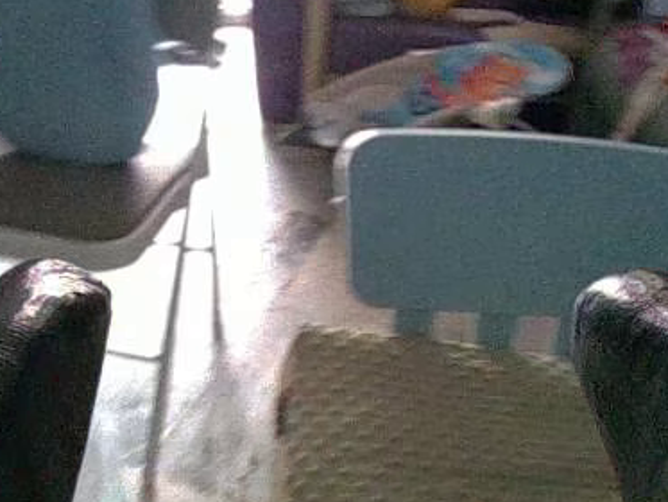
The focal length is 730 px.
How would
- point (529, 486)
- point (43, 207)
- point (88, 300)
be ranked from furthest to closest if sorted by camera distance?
point (43, 207) > point (529, 486) > point (88, 300)

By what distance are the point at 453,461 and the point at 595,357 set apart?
56.8cm

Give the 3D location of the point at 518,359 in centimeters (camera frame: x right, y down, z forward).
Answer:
(19.2, 11.4, 76.4)

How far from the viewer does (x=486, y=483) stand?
2.043 feet

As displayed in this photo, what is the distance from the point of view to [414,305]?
73.9 cm

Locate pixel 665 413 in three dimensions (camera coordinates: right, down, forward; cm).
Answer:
(3.7, 1.8, 8.2)

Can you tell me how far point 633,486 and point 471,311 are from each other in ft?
2.195

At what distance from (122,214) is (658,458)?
91.2 cm

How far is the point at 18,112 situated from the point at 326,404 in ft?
2.060

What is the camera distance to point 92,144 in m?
1.009

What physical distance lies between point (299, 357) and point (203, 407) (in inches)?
20.92

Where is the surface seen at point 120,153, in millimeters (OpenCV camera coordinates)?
(-304, -138, 1029)

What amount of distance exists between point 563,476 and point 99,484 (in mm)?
691

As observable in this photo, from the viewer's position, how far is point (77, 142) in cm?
100.6

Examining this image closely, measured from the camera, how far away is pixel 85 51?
960 millimetres

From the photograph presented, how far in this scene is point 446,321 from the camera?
2.538 ft

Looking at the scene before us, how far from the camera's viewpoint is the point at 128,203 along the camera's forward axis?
96.0 cm

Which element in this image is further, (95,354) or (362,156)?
(362,156)

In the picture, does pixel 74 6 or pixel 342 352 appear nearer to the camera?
pixel 342 352

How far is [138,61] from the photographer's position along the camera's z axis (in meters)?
0.979

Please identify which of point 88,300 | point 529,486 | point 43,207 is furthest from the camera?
point 43,207

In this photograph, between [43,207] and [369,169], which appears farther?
[43,207]

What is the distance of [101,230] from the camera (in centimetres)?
89.9
